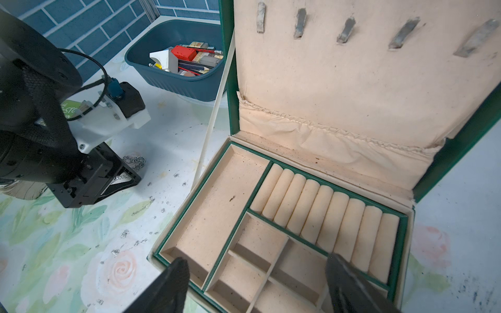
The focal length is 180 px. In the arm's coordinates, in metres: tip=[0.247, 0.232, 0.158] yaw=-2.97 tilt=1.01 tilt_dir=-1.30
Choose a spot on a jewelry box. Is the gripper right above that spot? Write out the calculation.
Jewelry box: at (232, 108)
Spot straight below the gripper: (267, 268)
Error right in the image ≈ -0.039 m
Error up in the image ≈ 0.174 m
Image right, in the arm's axes = (cos(yaw), sin(yaw)) = (cos(-2.97), sin(-2.97)) = (-0.985, -0.171)
Image up, in the arm's axes = (-sin(yaw), cos(yaw)) = (0.171, -0.985)
Move = error right × image right + error up × image up = -0.039 × (-0.985, -0.171) + 0.174 × (0.171, -0.985) = (0.068, -0.165) m
New position = tip + move = (0.247, 0.232) + (0.068, -0.165) = (0.315, 0.067) m
Distance to move = √(0.068² + (-0.165)²) = 0.178 m
Lined up (within 0.02 m)? 0.178 ≥ 0.02, so no
